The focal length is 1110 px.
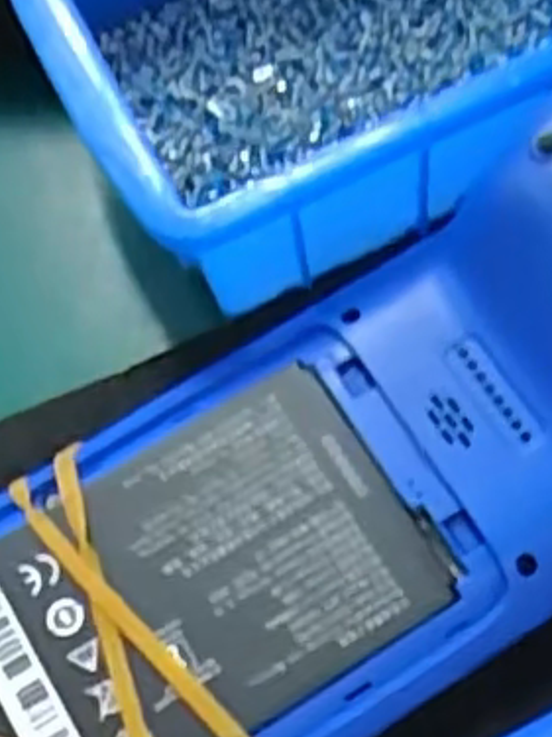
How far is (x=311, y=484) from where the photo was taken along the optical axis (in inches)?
8.49

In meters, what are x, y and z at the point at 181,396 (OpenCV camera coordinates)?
(-0.019, 0.006, 0.234)

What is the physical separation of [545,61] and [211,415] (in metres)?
0.095

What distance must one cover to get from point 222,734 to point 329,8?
178mm

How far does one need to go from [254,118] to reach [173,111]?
0.063ft

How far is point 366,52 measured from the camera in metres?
0.279

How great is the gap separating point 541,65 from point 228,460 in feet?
0.322

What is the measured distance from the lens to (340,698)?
202 mm

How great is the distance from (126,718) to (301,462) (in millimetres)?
58

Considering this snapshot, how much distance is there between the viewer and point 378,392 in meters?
0.223

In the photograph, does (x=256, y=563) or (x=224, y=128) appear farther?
(x=224, y=128)

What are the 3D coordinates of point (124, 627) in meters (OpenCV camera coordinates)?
(-0.028, 0.049, 0.208)

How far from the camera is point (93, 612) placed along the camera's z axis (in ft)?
0.687

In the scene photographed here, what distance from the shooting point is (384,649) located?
0.204 meters

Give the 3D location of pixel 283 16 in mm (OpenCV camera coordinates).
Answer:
(3, -86, 284)

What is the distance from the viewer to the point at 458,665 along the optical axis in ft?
0.672

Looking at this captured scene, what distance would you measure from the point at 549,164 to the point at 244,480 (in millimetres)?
83

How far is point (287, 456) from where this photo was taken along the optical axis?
0.718 feet

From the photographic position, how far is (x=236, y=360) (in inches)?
9.25
